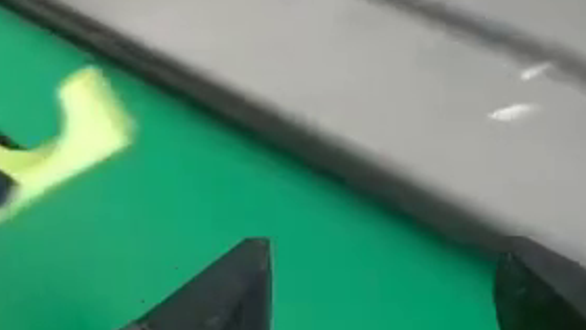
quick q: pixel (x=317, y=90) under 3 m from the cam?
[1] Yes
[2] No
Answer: [1] Yes
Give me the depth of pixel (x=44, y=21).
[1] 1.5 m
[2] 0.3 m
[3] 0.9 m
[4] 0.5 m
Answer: [4] 0.5 m
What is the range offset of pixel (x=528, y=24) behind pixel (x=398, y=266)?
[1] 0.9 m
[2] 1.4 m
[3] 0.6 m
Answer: [2] 1.4 m
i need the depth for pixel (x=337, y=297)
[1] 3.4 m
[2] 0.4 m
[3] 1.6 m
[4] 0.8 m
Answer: [2] 0.4 m
